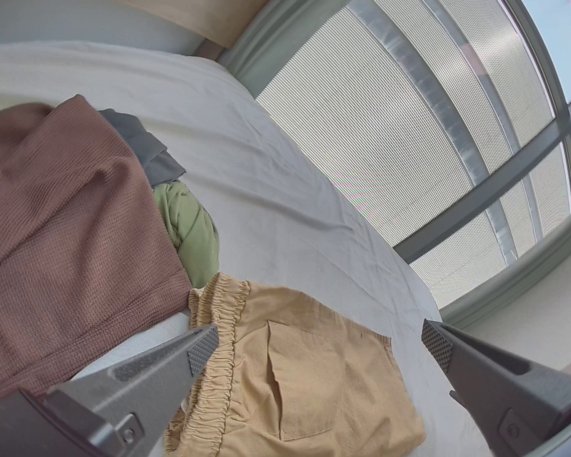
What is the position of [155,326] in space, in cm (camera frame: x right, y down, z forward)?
(-10.9, 8.1, 16.2)

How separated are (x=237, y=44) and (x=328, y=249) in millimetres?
993

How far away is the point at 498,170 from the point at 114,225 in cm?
176.9

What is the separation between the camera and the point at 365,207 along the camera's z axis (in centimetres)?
127.2

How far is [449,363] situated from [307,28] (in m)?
1.146

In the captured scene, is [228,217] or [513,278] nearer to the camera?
[228,217]

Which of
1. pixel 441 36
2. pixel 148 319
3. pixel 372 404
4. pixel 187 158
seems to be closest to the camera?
pixel 148 319

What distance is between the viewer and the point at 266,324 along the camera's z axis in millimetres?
225

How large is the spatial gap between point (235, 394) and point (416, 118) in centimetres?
130.8

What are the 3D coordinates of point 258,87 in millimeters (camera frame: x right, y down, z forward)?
(-148, -674, 938)

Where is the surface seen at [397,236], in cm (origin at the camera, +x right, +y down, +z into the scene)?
(75.4, 5.8, 136.2)

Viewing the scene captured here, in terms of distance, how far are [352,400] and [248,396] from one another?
0.590 feet

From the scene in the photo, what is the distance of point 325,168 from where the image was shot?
117.4 cm

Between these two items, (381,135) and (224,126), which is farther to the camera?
(381,135)

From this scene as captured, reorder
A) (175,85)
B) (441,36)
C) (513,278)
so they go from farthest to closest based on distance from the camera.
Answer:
(513,278), (441,36), (175,85)

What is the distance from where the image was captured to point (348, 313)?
1.422ft

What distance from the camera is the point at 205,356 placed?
87mm

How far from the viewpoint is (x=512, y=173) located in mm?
899

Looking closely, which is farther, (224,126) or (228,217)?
(224,126)

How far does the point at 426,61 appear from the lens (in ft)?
2.610

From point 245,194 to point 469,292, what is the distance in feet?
6.243

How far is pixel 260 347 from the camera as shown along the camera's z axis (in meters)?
0.200

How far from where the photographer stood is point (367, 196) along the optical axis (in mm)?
1232
